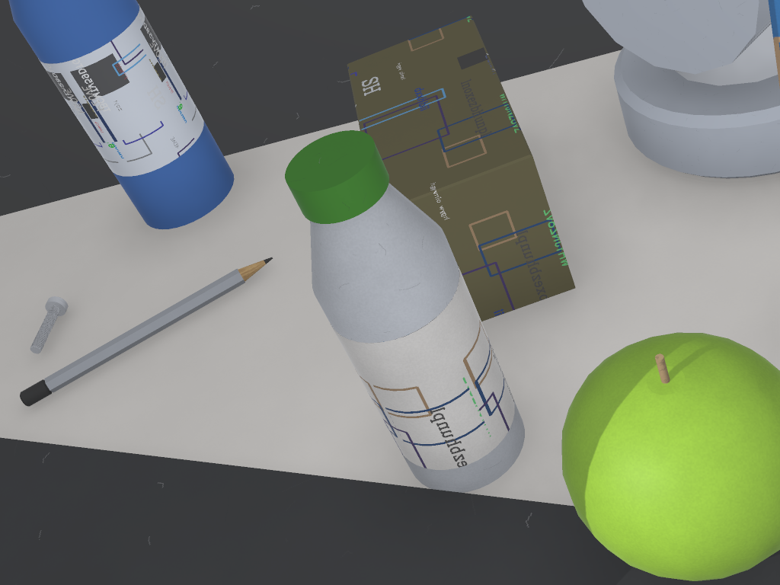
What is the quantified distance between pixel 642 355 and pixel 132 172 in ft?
1.159

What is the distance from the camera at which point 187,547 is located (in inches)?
16.55

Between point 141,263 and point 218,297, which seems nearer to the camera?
point 218,297

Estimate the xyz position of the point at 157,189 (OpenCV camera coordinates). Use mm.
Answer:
(-131, -58, 587)

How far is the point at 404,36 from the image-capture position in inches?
29.55

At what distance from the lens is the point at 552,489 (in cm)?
38.2

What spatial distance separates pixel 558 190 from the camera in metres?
0.506

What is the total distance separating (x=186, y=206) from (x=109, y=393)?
0.130 meters

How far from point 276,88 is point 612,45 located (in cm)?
24.9

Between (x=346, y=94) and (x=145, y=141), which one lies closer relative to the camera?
(x=145, y=141)

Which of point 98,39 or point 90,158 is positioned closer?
point 98,39

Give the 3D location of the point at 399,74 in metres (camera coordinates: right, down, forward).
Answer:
(0.004, -0.102, 0.489)

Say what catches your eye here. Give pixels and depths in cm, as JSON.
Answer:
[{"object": "pencil", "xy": [139, 334], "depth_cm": 53.1}, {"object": "bottle", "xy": [404, 317], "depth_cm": 33.6}]

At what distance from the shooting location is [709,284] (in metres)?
0.428

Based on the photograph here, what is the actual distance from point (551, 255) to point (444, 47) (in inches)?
4.75

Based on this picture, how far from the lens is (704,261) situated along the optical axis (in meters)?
0.438

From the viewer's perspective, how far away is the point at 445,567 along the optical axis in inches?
14.59

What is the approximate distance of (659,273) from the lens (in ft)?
1.451
